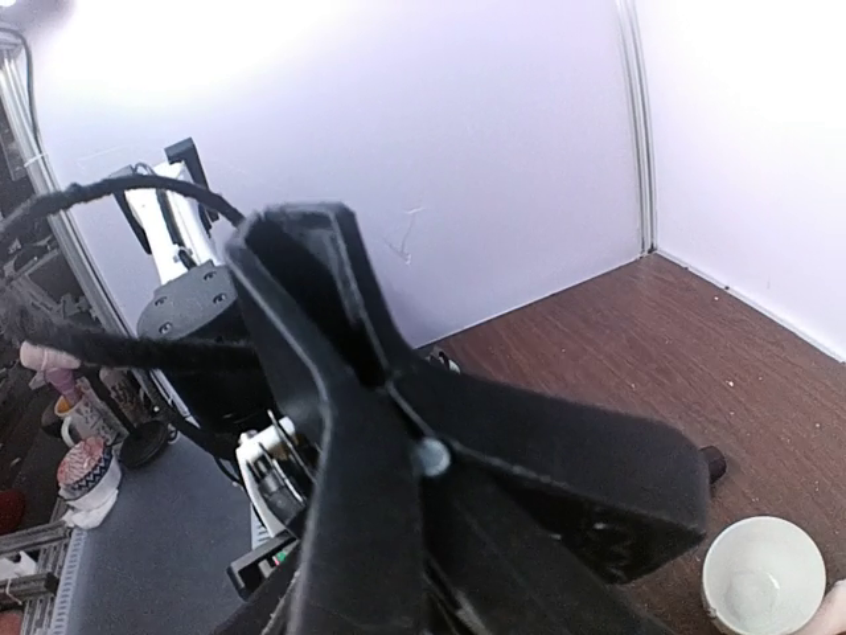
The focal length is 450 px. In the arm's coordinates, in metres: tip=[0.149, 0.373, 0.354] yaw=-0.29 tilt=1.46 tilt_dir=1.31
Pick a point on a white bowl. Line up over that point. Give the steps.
White bowl: at (764, 569)
Going straight down, the gripper lands at: (436, 554)
Gap right in the image ≈ 0.239 m
Gap up in the image ≈ 0.079 m (measured parallel to the ground, though from here the point appears below the landing spot)
Image right, in the arm's axes = (cos(yaw), sin(yaw)) = (cos(-0.29), sin(-0.29)) = (0.958, -0.286)
Image up, in the arm's axes = (-sin(yaw), cos(yaw)) = (0.286, 0.958)
Move = gap right × image right + gap up × image up = 0.239 × (0.958, -0.286) + 0.079 × (0.286, 0.958) = (0.252, 0.007) m
New position = tip + move = (0.149, 0.373) + (0.252, 0.007) = (0.401, 0.380) m
Length of the move = √(0.252² + 0.007²) = 0.252 m
Lined up before the move (within 0.02 m)? 0.252 ≥ 0.02, so no
